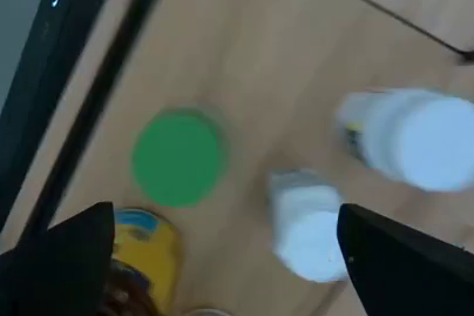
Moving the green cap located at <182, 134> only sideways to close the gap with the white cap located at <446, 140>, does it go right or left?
Right
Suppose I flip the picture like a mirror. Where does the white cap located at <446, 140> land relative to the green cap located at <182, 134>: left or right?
Left
